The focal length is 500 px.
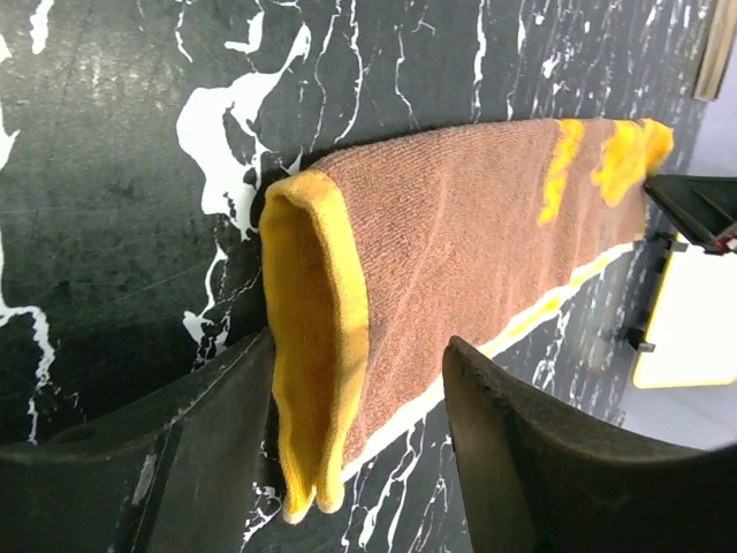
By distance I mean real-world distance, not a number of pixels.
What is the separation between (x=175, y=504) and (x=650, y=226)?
0.679m

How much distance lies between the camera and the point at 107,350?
11.1cm

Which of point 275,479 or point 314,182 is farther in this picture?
point 275,479

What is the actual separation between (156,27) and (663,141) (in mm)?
523

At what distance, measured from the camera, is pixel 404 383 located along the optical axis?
0.211m

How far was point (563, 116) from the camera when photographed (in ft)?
0.976

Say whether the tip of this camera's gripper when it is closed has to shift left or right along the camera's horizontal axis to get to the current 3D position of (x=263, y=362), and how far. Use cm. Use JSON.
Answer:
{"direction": "left", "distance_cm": 2.5}

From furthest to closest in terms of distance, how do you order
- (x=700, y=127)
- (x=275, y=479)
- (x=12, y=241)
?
(x=700, y=127) → (x=275, y=479) → (x=12, y=241)

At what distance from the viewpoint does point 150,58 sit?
4.04 inches

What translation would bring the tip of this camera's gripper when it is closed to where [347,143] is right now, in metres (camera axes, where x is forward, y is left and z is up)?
(0.008, 0.002, 0.062)

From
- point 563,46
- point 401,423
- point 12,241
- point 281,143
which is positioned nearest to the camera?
point 12,241

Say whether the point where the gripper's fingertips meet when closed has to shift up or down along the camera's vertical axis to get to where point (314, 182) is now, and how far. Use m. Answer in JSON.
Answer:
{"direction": "up", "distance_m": 0.045}

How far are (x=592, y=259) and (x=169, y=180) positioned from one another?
0.369m

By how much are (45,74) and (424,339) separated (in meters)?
0.162

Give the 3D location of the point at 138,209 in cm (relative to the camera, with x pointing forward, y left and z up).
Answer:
(10.9, 5.1, 1.5)

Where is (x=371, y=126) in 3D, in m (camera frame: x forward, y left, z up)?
(0.163, -0.001, 0.049)

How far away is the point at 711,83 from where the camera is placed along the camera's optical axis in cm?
62.0

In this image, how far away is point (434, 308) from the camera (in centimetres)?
21.3

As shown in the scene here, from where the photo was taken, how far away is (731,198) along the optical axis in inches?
18.02

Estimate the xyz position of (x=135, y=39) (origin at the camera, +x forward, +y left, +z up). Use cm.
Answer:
(9.9, 4.7, 4.8)

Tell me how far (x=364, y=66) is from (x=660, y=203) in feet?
1.467

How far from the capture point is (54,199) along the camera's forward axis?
9.5 centimetres

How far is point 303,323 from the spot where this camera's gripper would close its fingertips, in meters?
0.016

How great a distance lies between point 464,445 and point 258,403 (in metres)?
0.056

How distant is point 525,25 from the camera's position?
0.754 ft

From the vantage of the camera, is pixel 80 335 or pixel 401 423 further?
pixel 401 423

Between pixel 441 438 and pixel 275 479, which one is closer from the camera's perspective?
pixel 275 479
